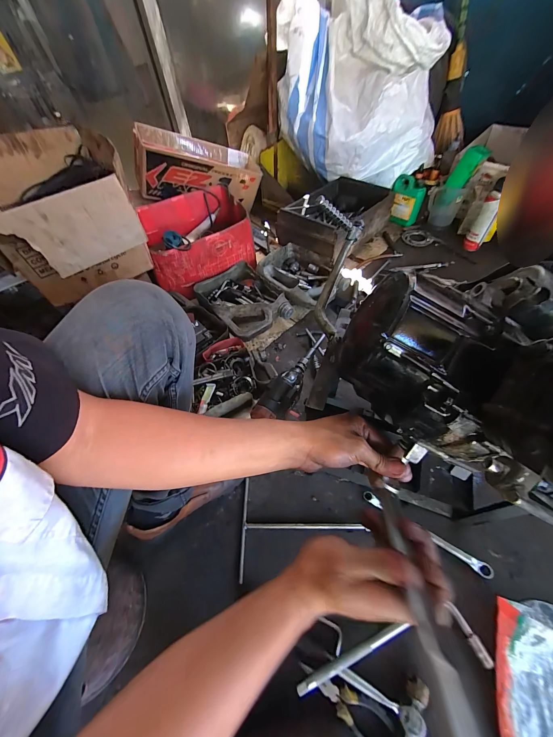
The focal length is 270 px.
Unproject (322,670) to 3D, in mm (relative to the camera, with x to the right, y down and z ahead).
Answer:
(75, 497, 449)

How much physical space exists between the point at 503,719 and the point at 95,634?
65.0 cm

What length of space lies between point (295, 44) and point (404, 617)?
1.55 metres

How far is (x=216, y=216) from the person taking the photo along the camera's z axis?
1.11 meters

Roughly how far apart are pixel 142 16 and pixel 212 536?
1692 millimetres

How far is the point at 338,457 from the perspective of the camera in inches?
12.31

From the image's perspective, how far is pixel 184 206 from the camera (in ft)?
3.53

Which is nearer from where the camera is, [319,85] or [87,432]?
[87,432]

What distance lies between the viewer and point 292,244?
3.472 feet

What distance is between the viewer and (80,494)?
32.4 cm

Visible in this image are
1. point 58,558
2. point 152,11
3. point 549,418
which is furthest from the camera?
point 152,11

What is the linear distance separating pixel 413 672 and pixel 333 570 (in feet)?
1.39

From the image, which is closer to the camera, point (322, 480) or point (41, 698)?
point (41, 698)

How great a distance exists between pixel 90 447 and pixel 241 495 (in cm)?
44.0

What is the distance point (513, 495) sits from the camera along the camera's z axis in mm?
151

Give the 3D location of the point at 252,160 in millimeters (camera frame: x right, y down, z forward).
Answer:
(-113, -967, 1267)

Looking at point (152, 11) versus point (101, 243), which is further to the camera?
point (152, 11)

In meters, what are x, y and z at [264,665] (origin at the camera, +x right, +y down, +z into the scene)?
(-0.010, 0.260, 0.239)

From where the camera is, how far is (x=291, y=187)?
4.900ft

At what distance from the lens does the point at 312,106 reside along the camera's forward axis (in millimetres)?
1028

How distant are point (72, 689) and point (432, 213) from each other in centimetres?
165.4

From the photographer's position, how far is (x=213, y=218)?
1109 millimetres

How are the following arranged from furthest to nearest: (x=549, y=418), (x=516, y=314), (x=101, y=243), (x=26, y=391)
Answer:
1. (x=101, y=243)
2. (x=516, y=314)
3. (x=26, y=391)
4. (x=549, y=418)
